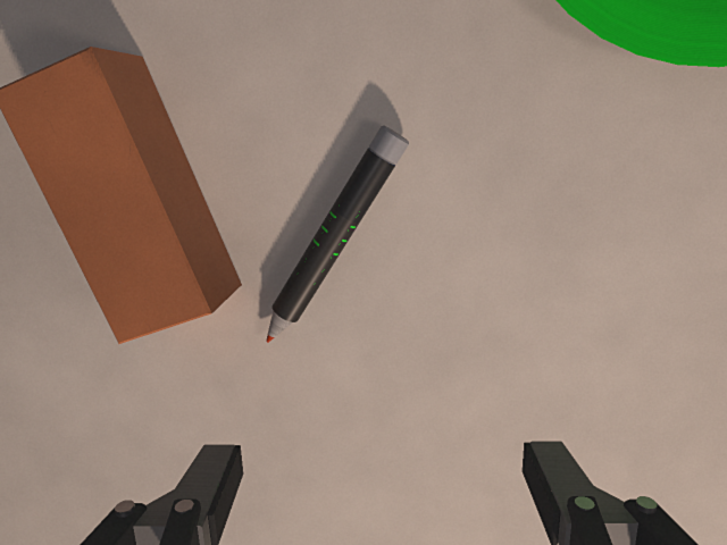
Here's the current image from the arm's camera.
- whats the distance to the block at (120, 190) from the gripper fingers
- 6.1 inches.
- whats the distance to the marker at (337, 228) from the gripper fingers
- 4.7 inches.
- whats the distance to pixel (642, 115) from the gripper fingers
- 7.4 inches.
